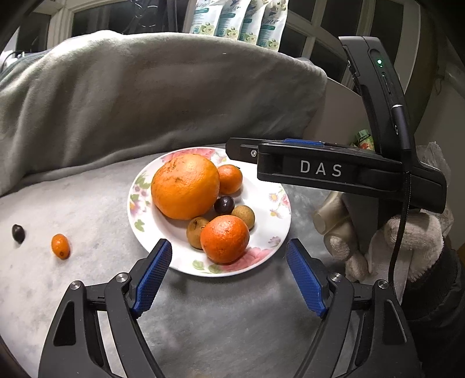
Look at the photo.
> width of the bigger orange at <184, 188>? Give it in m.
0.070
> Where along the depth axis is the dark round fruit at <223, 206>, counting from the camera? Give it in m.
0.195
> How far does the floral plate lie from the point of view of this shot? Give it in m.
0.215
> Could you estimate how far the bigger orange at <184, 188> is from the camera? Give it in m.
0.152
